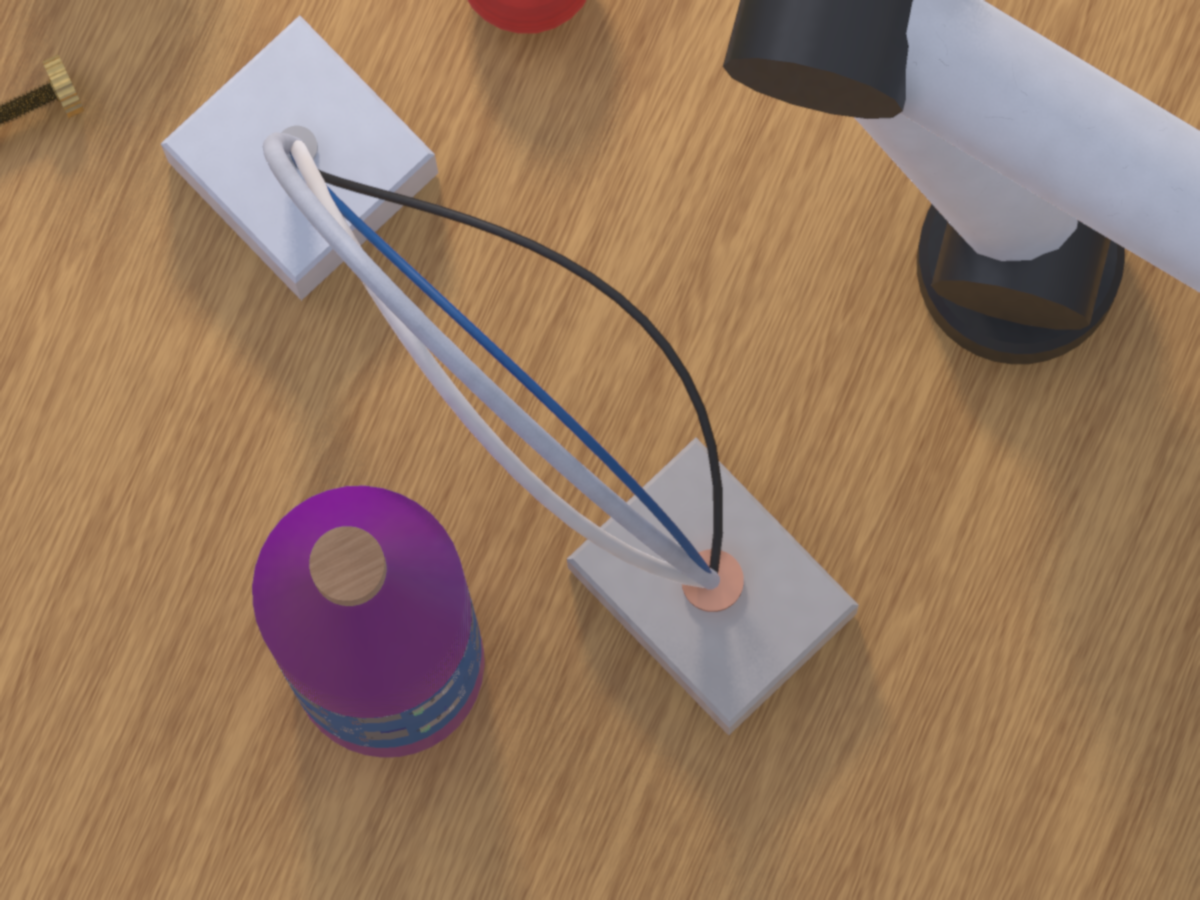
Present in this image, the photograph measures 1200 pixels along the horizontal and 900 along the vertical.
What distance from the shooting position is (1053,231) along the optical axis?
2382 millimetres

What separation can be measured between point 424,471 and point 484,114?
16.9cm

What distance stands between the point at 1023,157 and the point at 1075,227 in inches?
10.89

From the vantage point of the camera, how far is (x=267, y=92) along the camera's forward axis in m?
2.50

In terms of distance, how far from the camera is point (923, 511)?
251.3cm

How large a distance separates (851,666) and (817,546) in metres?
0.06

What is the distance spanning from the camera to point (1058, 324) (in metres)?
2.44

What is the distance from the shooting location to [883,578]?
8.230 ft

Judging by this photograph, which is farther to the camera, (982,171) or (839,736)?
(839,736)

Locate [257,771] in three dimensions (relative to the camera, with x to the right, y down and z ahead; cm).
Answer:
(-15.5, 14.6, 249.8)

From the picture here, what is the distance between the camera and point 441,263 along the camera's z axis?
8.318 feet

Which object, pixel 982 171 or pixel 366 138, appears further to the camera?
pixel 366 138

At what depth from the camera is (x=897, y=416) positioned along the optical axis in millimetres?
2521

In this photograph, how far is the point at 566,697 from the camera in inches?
98.49

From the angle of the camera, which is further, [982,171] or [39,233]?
[39,233]

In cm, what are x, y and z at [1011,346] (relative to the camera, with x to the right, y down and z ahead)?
(18.6, -4.7, 249.1)

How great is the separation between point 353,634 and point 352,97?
358 mm
